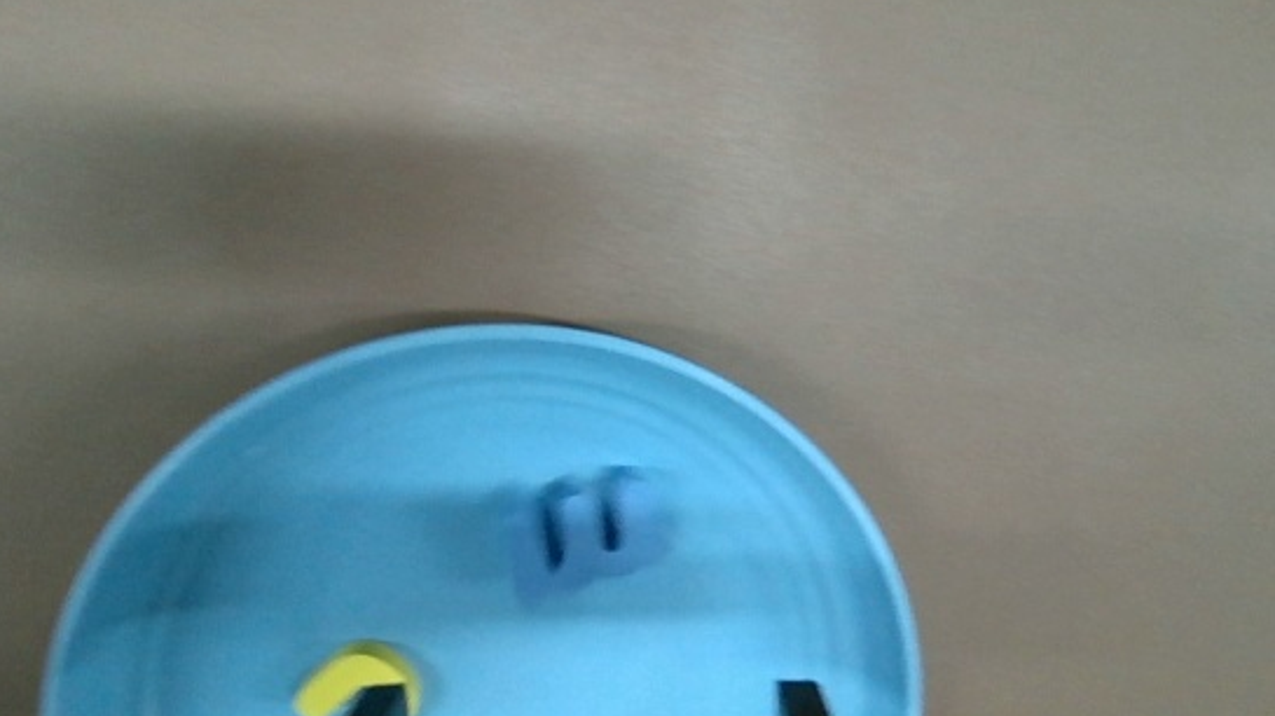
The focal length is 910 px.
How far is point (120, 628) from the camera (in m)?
0.192
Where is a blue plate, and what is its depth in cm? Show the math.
Pixel: (338, 511)
Opposite edges: (57, 634), (913, 634)
Span in pixels = 913 - 57 = 856 px
True span ≈ 18.4 cm
Depth = focal length * true span / span in pixels = 910 * 18.4 / 856 = 19.6 cm
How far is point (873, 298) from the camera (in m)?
0.220
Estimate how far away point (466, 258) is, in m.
0.206
